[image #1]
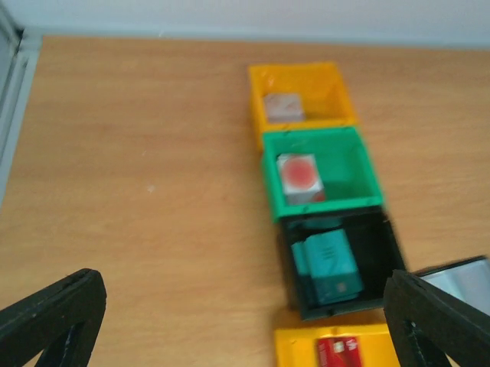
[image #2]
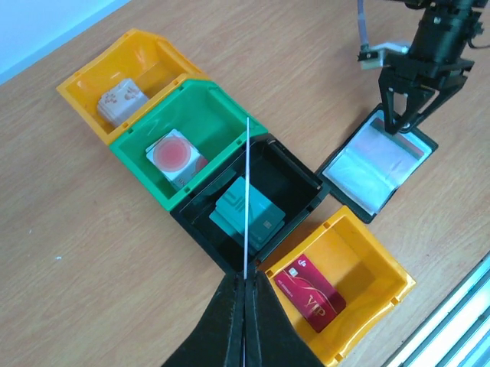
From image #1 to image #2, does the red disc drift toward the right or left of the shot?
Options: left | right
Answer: left
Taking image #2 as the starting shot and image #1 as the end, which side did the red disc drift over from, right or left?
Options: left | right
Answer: left
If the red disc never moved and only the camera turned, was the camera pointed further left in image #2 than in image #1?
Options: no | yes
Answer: no
